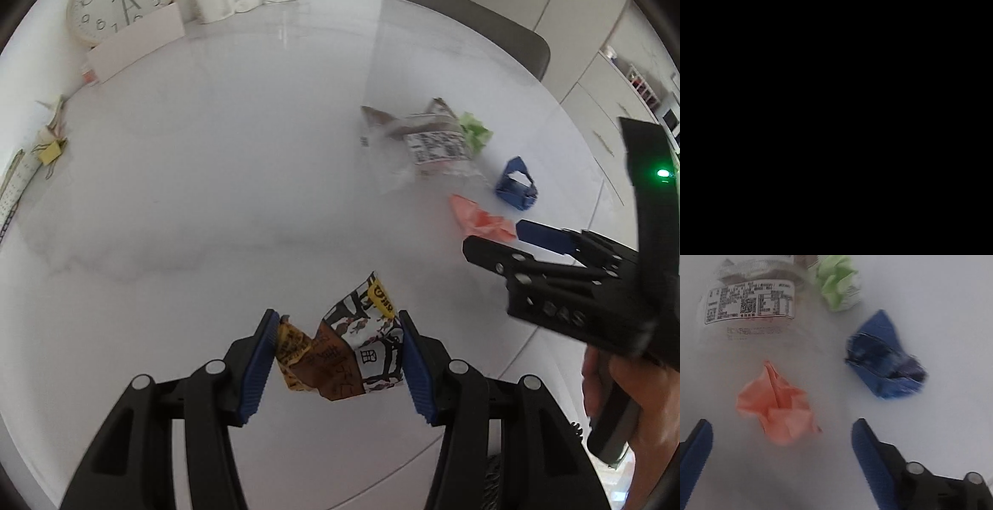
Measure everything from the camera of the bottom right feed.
Tell me: the green paper ball near [837, 280] or the crumpled pink paper near [778, 404], which is nearer the camera?
crumpled pink paper
Tell me: the spot at pixel [689, 293] or the crumpled blue paper near [881, 356], which is nearer the camera?
crumpled blue paper near [881, 356]
Tell me: the spot at pixel [937, 265] or the spot at pixel [683, 430], which is nearer the camera?
spot at pixel [683, 430]
camera to the label near [749, 301] distance pls
In cm, please. Just the number.
12.7
Find the distance between the spot at pixel [825, 466] and the camera. In cm, please. Just the number.
13.1
What distance separates the spot at pixel [883, 423] from the camera in cm? Just the number.
14.0
what's the real distance the label near [749, 301] to the crumpled blue paper near [881, 356]
In cm, please. Just the number.
8.6
How much distance separates the camera from the spot at pixel [730, 405] in cm? Just the number.
14.2
